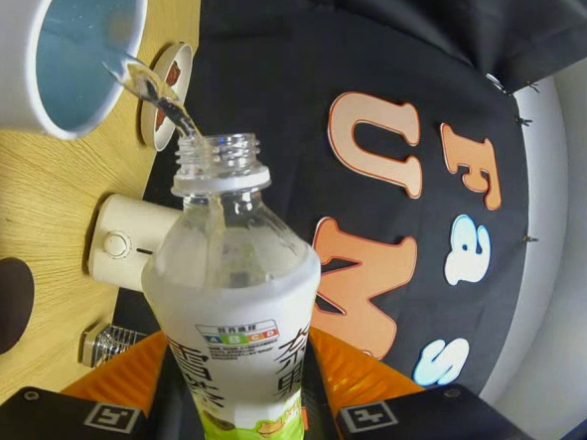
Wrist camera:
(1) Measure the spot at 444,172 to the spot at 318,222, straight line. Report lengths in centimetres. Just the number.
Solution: 48.8
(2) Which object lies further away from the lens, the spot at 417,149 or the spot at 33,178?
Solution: spot at 417,149
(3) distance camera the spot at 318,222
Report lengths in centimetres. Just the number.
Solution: 73.0
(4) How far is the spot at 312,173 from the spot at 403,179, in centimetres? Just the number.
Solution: 26.8
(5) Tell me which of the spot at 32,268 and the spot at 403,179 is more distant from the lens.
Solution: spot at 403,179
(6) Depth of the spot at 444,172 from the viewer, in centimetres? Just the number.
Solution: 92.5
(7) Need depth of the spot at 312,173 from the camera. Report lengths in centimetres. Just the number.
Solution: 75.5
